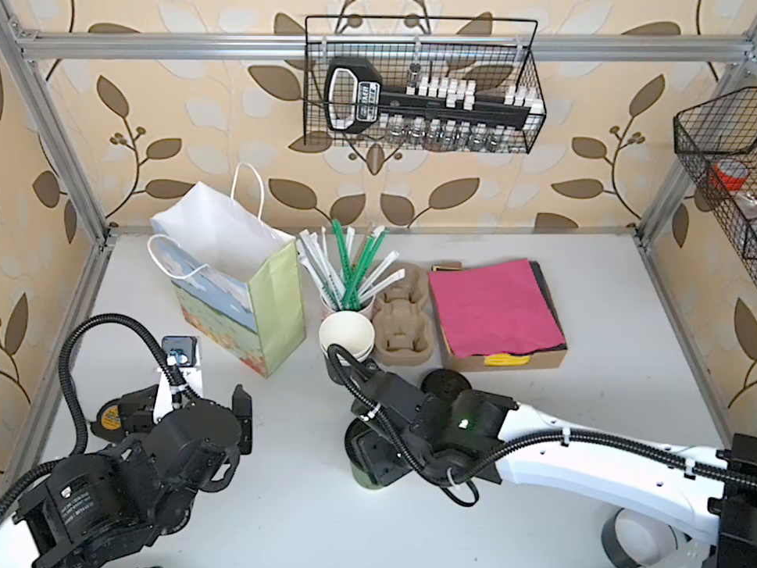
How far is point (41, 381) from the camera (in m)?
1.062
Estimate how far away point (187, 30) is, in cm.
92.9
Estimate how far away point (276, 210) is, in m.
1.207
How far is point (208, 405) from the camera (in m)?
0.510
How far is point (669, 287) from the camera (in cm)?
118.8
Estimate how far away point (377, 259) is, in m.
0.966
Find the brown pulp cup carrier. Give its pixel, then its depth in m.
(403, 323), 1.016 m
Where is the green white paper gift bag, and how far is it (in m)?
(240, 278), 0.817 m
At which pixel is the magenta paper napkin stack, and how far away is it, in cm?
(501, 308), 104.8 cm
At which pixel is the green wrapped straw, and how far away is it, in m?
(351, 278), 0.982 m
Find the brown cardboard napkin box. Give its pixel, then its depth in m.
(540, 358), 0.993 m
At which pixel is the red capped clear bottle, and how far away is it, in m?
(726, 173), 0.880 m
